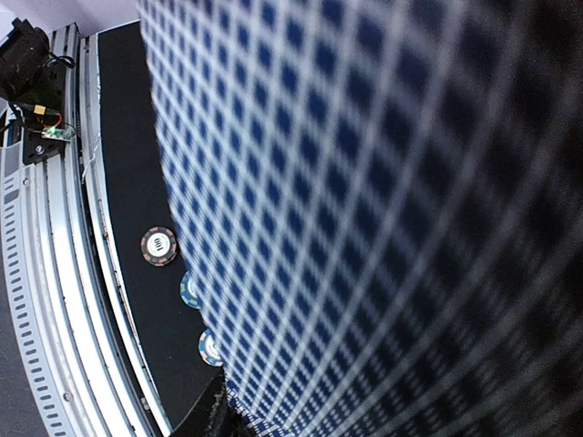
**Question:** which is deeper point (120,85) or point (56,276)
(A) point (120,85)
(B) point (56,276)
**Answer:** A

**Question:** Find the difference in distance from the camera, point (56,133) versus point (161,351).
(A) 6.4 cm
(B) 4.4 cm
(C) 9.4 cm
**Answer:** B

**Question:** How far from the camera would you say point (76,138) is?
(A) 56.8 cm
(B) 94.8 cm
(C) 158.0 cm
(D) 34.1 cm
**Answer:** D

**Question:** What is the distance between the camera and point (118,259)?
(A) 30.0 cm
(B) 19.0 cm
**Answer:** A

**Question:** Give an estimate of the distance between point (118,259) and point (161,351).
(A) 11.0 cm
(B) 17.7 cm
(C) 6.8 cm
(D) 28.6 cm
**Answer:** A

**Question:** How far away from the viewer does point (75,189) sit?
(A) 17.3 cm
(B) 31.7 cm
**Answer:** B

